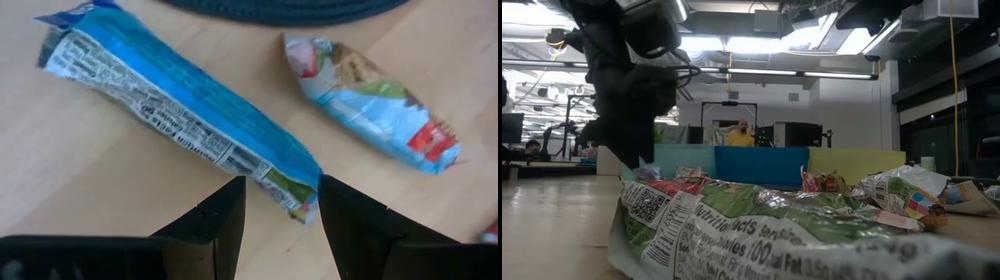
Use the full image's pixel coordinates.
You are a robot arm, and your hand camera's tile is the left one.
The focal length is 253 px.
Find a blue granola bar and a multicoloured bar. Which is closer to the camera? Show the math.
Blue granola bar: at (179, 109), depth ≈ 8.6 cm
Multicoloured bar: at (370, 105), depth ≈ 11.8 cm
Compare the depths: 8.6 < 11.8
Answer: blue granola bar
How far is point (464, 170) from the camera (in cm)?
18.9
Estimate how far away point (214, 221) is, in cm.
6.5
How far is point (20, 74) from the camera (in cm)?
9.1
